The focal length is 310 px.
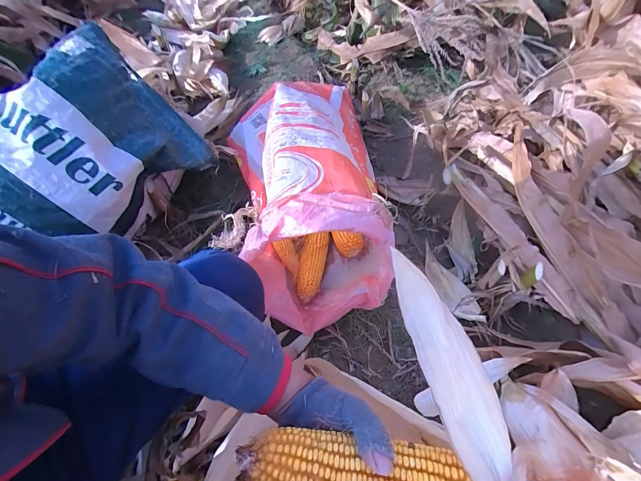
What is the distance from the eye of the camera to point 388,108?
119.1 cm

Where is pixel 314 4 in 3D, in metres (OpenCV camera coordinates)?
(-0.031, -1.306, 1.693)

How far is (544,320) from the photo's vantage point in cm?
72.1

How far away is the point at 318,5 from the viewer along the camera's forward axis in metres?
1.699

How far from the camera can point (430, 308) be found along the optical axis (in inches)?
9.14

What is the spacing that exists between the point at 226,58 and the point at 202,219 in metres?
1.139

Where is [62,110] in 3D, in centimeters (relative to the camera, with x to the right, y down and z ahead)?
(-52.6, -26.5, 62.4)

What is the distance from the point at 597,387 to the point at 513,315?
206mm

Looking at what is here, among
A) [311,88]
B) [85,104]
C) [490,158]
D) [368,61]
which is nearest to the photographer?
[85,104]

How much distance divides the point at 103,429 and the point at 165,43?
178.6 centimetres

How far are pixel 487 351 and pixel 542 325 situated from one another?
20.7 centimetres

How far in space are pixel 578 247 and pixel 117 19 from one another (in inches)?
108.34

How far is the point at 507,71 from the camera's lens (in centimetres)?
102.0

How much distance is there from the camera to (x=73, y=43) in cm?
70.4

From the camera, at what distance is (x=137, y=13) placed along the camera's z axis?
1.934 metres

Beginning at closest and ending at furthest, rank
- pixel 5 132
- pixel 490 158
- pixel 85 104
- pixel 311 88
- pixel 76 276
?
pixel 76 276
pixel 5 132
pixel 85 104
pixel 490 158
pixel 311 88

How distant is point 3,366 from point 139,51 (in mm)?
1609

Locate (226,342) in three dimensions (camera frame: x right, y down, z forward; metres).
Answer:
(-0.084, 0.091, 0.273)

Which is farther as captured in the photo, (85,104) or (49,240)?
(85,104)

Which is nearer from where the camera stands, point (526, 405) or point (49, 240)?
point (49, 240)

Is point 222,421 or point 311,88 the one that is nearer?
point 222,421

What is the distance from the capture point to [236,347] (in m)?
0.274

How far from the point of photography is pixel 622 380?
51.6 centimetres
